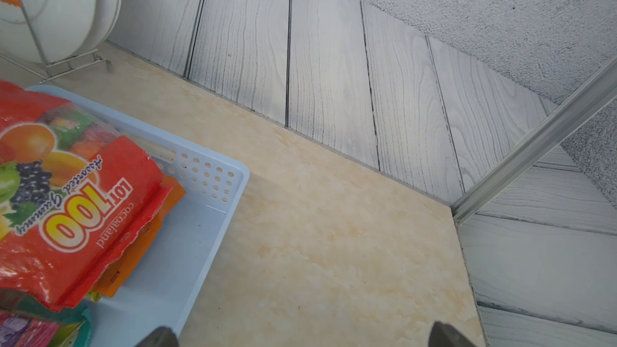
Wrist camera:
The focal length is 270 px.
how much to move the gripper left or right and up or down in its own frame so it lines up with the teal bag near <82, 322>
Left: 18.2 cm, down: 10.6 cm
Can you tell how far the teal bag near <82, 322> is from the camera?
About 21.6 cm
